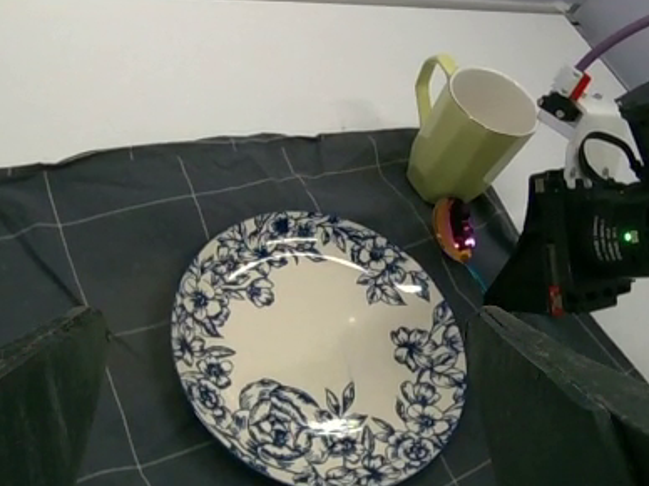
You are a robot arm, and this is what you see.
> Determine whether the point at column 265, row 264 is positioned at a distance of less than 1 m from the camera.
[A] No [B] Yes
B
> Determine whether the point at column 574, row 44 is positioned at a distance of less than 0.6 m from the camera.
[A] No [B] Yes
A
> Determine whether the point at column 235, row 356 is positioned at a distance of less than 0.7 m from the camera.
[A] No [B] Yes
B
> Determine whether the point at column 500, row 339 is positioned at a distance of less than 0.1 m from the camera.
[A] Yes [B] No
B
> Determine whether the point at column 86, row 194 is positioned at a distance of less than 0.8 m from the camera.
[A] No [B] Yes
B
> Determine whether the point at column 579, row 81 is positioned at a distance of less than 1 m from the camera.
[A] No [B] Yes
B
